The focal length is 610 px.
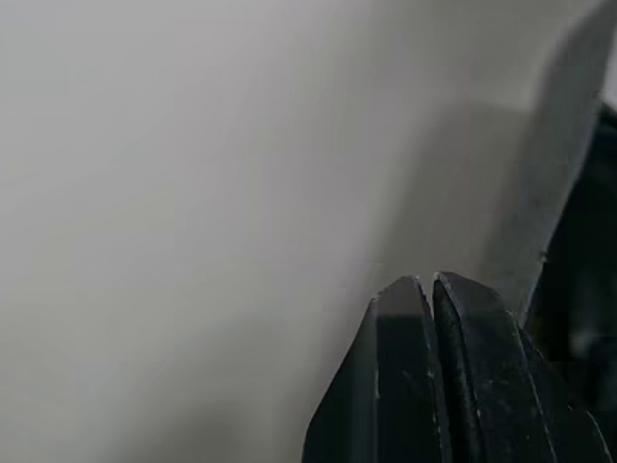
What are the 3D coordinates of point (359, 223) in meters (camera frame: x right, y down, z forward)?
(0.014, -0.002, 0.166)

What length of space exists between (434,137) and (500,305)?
0.365 ft

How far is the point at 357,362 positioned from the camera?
0.232 ft

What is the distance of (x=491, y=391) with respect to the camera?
0.063 m

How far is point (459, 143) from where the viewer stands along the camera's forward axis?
178 mm

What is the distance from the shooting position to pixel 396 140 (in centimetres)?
17.9

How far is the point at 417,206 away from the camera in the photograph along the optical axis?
6.64 inches

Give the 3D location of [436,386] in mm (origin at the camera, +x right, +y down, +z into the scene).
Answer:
(14, 18, 67)

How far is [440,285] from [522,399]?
0.021 meters

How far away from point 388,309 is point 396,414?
0.056ft

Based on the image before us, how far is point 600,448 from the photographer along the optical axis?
0.059 metres

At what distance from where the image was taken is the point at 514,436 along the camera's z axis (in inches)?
2.31

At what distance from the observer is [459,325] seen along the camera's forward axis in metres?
0.071

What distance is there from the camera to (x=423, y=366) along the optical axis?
68 mm

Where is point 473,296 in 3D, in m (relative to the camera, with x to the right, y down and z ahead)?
(0.021, 0.008, 0.077)
